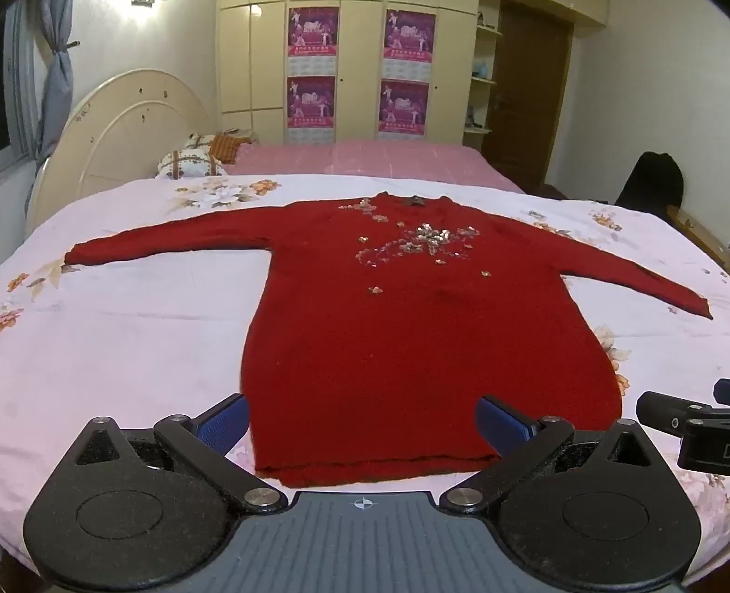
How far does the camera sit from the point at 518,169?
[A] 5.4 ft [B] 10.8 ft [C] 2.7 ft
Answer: B
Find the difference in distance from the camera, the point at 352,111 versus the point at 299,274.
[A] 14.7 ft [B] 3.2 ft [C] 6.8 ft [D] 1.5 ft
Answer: C
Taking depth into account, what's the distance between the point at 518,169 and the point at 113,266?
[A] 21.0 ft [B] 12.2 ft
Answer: B
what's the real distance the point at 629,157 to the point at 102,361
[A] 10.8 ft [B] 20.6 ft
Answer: A
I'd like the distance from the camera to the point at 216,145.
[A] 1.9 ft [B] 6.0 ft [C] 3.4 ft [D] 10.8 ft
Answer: B
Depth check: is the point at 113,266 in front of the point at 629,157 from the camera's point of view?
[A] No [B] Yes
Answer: B
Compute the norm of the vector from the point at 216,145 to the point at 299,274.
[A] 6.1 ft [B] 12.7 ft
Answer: A
